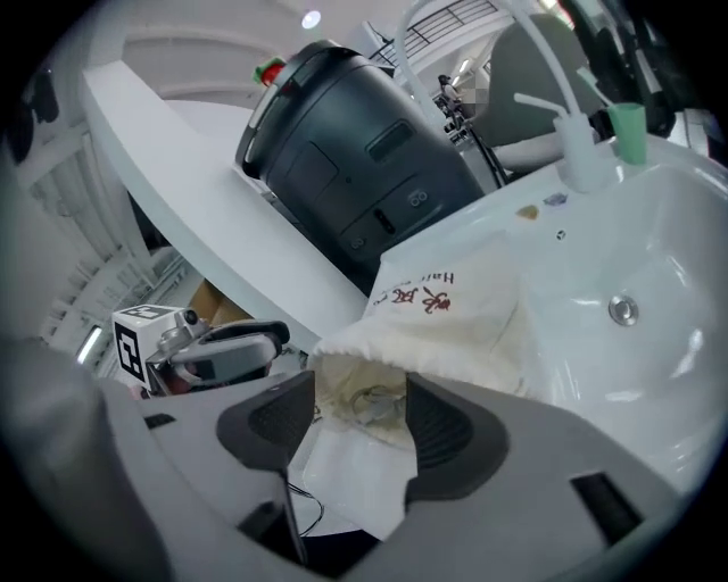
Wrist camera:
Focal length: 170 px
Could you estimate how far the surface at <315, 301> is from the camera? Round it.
49 cm
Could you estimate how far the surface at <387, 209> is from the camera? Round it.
46 cm
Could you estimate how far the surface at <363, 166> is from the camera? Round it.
40 cm
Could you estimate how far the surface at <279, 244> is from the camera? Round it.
46 cm
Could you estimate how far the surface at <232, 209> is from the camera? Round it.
38 cm
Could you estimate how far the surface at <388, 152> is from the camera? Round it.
36 cm
